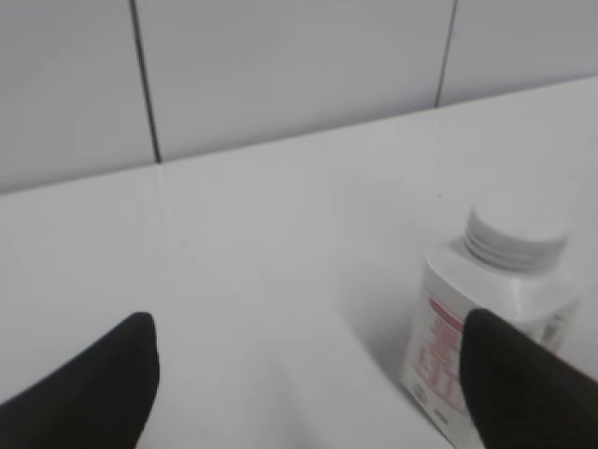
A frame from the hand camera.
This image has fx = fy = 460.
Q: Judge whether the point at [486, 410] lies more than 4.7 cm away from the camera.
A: yep
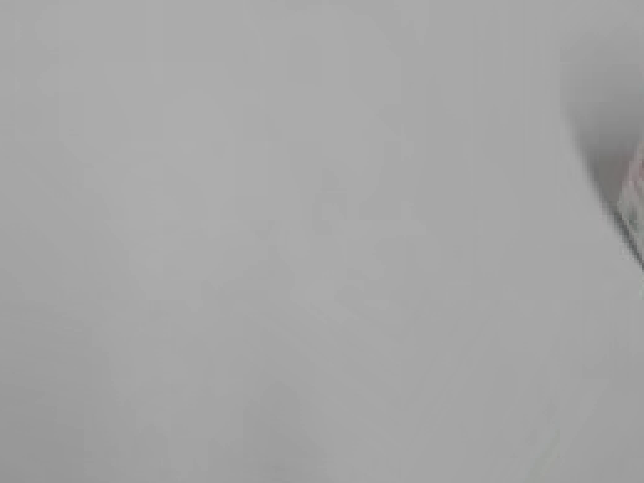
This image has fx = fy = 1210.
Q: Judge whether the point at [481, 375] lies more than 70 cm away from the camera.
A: nope
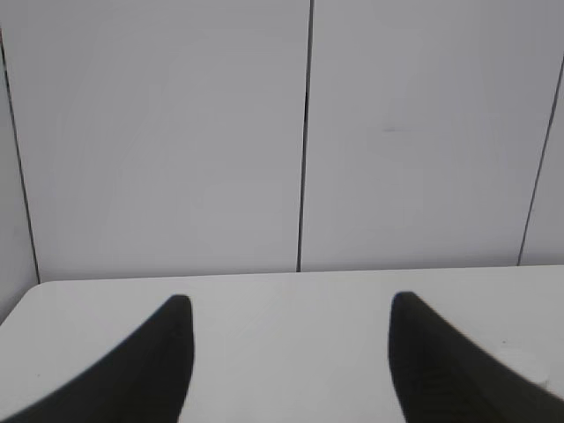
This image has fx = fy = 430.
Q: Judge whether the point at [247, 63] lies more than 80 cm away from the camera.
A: nope
